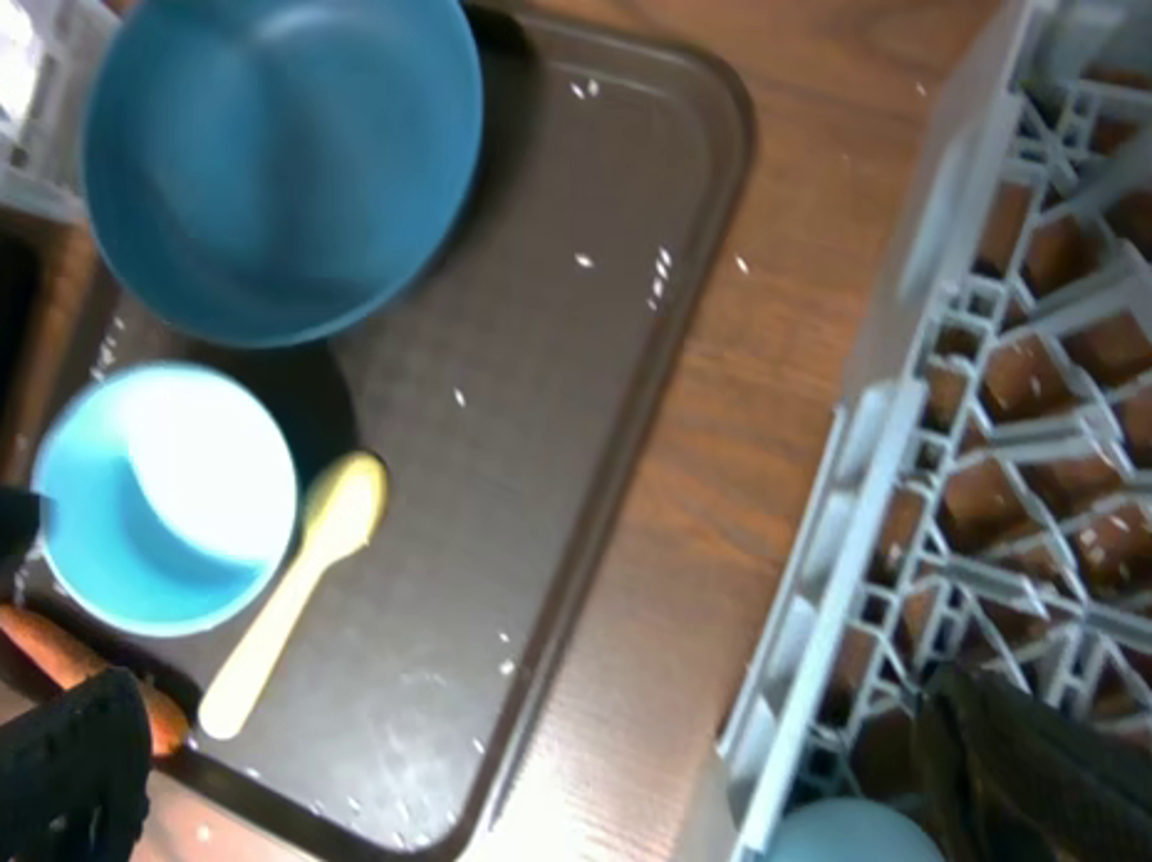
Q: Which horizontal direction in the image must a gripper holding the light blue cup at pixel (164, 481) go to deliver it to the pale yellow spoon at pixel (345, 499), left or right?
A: Right.
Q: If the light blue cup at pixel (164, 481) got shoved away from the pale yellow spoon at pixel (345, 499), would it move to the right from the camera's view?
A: No.
